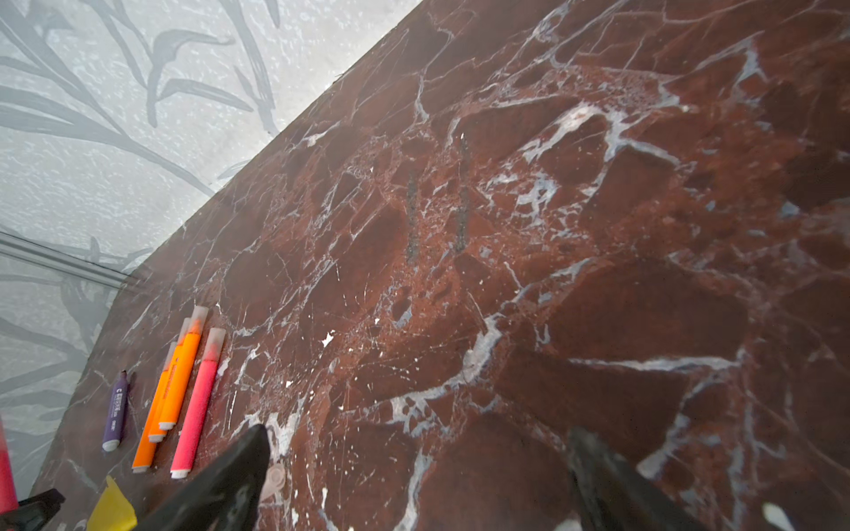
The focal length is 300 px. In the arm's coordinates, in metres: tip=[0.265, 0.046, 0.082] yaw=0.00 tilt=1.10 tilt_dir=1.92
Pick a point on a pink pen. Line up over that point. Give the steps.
Pink pen: pixel (193, 425)
Where the gripper would land: (495, 443)
Offset right in the image ≈ -0.296 m
Offset up in the image ≈ 0.020 m
Image right, in the arm's axes = (cos(yaw), sin(yaw)) = (cos(0.00), sin(0.00)) = (1.000, 0.000)
Image up, in the arm's axes = (-sin(yaw), cos(yaw)) = (0.000, 1.000)
Move = offset right × image right + offset up × image up = -0.296 × (1.000, 0.000) + 0.020 × (0.000, 1.000) = (-0.296, 0.020) m
New position = tip + move = (0.265, 0.046) + (-0.296, 0.020) = (-0.031, 0.066) m
Distance to move = √((-0.296)² + 0.020²) = 0.297 m
Lined up before the move (within 0.02 m)? 0.297 ≥ 0.02, so no
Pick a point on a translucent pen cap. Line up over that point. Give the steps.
Translucent pen cap: pixel (216, 332)
Where the gripper would land: (495, 443)
Offset right in the image ≈ -0.305 m
Offset up in the image ≈ 0.108 m
Image right, in the arm's axes = (cos(yaw), sin(yaw)) = (cos(0.00), sin(0.00)) = (1.000, 0.000)
Image up, in the arm's axes = (-sin(yaw), cos(yaw)) = (0.000, 1.000)
Move = offset right × image right + offset up × image up = -0.305 × (1.000, 0.000) + 0.108 × (0.000, 1.000) = (-0.305, 0.108) m
New position = tip + move = (0.265, 0.046) + (-0.305, 0.108) = (-0.040, 0.154) m
Distance to move = √((-0.305)² + 0.108²) = 0.324 m
Lined up before the move (within 0.02 m)? 0.324 ≥ 0.02, so no
